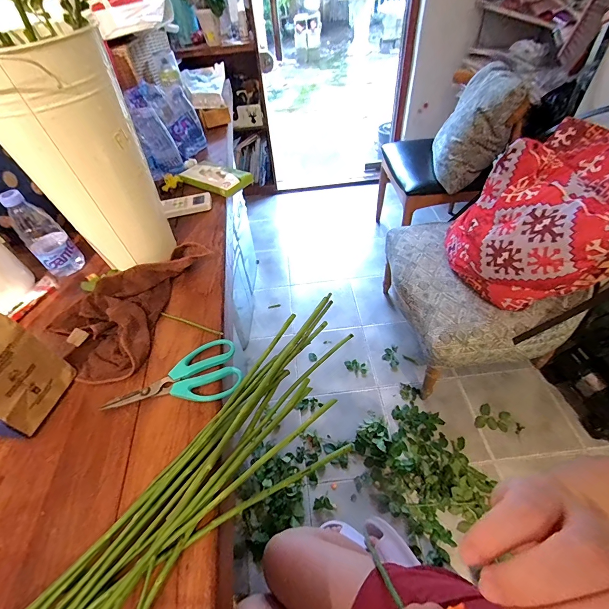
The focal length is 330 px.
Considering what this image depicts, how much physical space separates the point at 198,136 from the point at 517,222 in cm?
90.2

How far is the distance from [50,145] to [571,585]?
0.60 m

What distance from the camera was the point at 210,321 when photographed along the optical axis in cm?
52.8

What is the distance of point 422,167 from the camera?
1525mm

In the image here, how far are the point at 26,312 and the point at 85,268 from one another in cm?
12.6

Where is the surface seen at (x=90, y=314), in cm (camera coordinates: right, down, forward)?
(-35.6, 1.7, 55.1)

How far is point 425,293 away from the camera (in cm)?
104.2

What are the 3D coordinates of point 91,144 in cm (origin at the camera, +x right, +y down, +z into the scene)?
(-28.7, -21.5, 44.6)

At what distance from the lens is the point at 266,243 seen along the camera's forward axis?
6.529 feet

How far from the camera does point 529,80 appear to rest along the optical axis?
1.34m

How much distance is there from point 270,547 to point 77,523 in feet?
1.25

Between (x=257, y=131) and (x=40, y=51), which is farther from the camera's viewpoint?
(x=257, y=131)

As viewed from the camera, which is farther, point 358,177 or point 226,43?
point 358,177

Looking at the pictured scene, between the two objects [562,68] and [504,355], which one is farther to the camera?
[562,68]

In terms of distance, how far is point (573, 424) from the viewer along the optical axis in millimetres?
1089

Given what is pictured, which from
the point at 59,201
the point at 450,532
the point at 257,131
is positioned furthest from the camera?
the point at 257,131

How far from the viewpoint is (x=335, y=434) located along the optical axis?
1.12 m

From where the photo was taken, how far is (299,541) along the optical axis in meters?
0.60

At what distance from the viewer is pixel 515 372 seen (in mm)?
1214

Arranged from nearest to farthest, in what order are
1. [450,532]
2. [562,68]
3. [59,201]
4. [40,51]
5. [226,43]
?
[40,51], [59,201], [450,532], [562,68], [226,43]

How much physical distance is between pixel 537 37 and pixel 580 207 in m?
1.10

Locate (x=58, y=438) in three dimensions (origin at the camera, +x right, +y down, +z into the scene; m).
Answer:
(-0.313, 0.170, 0.422)

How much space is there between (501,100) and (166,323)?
1250 mm
